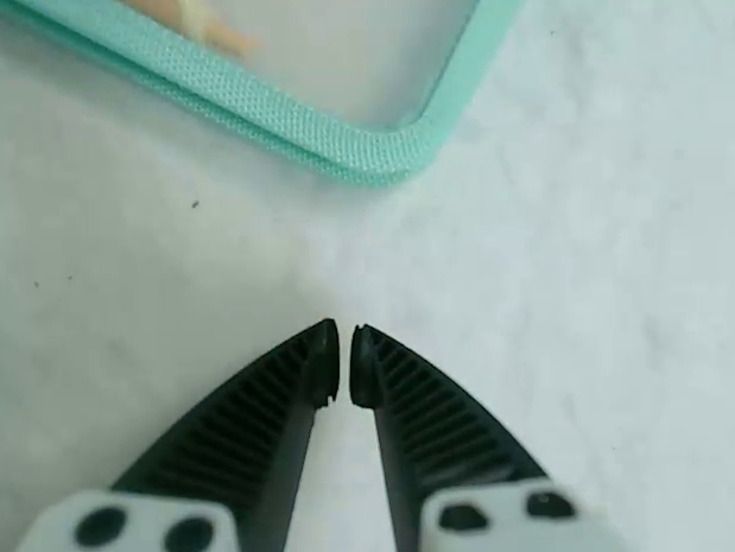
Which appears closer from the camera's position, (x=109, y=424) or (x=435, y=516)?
(x=435, y=516)

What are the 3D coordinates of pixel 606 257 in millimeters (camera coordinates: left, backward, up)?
(-81, -184, 6)

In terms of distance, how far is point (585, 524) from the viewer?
76 millimetres

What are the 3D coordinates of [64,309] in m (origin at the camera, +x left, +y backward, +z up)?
(0.084, -0.150, -0.009)

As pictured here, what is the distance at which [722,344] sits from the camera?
192mm

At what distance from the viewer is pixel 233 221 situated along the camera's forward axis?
158mm

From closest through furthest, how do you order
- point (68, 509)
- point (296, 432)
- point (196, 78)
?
1. point (68, 509)
2. point (296, 432)
3. point (196, 78)

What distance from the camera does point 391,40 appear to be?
0.168m

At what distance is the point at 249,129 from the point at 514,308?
100mm

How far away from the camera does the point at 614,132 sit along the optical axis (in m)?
0.191

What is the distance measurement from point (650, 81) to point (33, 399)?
224mm

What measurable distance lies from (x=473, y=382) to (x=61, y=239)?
12.9 cm

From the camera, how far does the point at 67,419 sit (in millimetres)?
149

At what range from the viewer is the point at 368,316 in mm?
167

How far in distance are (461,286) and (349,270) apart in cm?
3.7

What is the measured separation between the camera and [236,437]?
0.320 ft

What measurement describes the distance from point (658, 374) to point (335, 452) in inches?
4.39

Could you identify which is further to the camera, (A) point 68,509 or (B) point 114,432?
(B) point 114,432

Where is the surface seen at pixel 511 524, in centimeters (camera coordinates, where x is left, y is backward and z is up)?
(-2.0, -7.6, -3.4)

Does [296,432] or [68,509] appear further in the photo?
[296,432]

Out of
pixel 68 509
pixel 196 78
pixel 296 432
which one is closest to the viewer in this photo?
pixel 68 509

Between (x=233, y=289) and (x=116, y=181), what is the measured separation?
4.5 cm

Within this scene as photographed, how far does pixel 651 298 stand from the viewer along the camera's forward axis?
186 millimetres
